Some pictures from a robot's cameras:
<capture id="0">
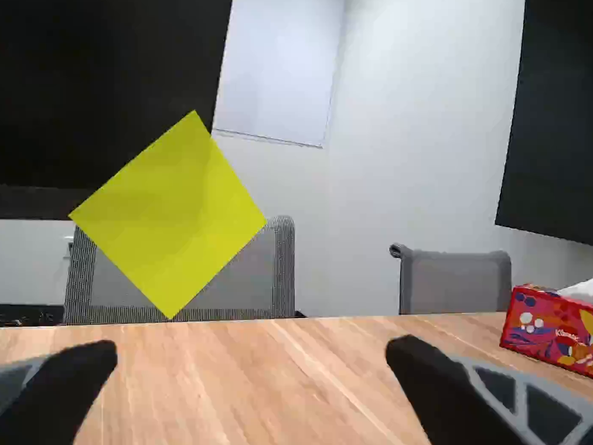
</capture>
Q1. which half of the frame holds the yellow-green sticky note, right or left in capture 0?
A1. left

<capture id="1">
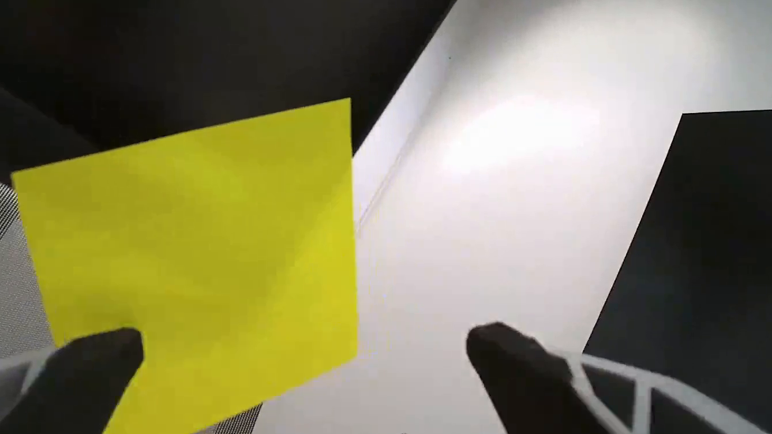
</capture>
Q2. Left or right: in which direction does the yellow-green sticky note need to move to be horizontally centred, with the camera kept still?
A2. right

